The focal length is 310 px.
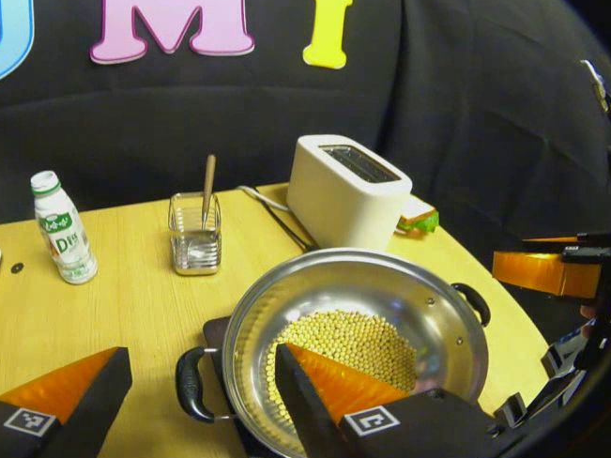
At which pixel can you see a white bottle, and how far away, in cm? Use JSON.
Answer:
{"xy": [63, 228], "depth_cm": 30.1}

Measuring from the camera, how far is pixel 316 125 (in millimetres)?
833

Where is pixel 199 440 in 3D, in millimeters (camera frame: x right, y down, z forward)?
(-84, 263, 236)

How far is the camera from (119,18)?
372 mm

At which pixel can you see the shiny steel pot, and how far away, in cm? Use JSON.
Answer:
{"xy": [355, 341], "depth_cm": 33.5}

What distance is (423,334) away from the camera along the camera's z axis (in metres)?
0.335

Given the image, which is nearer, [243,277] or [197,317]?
[197,317]

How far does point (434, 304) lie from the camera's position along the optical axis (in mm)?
342

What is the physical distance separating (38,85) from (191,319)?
23.24 inches

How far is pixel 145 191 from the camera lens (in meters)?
0.663

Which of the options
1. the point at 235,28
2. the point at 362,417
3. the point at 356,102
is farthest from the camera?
the point at 356,102

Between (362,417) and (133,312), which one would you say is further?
(133,312)

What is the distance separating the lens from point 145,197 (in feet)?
2.206

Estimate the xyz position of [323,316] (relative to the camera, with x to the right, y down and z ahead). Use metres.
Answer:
(0.027, 0.116, 0.347)

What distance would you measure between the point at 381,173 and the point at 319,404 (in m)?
0.460

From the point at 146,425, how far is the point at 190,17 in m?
0.802

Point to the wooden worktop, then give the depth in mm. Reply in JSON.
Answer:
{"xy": [86, 322], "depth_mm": 318}

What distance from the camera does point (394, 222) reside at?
50.1cm

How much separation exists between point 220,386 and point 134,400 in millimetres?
102

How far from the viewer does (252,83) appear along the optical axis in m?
0.642

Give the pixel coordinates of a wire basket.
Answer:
(195,245)
